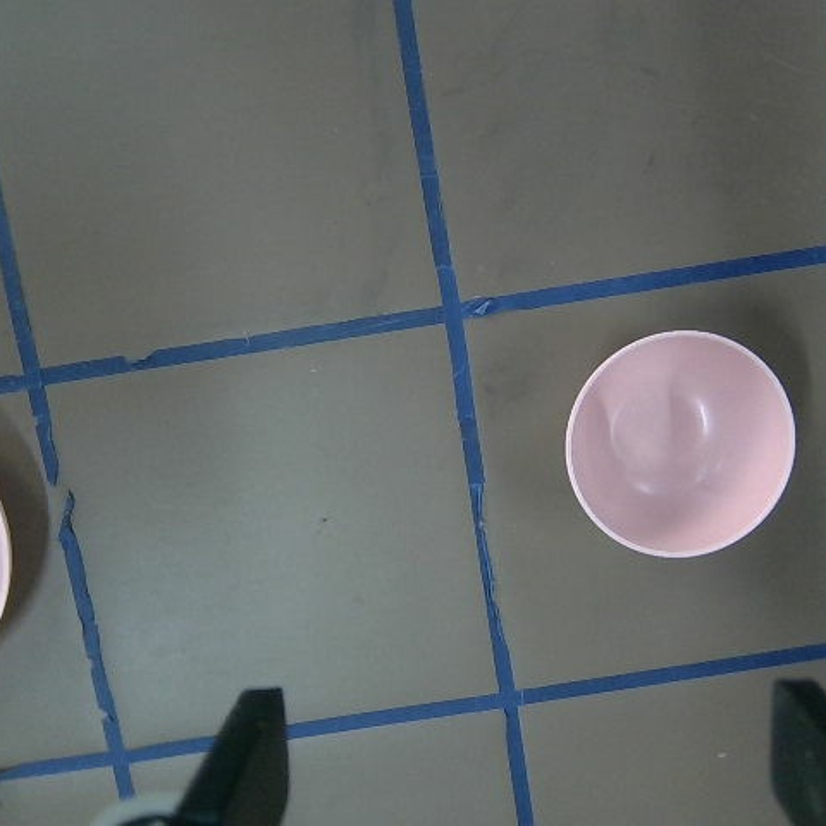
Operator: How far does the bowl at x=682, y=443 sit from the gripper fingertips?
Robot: Straight-line range from the fingertips to the bowl at x=682, y=443: 13 in.
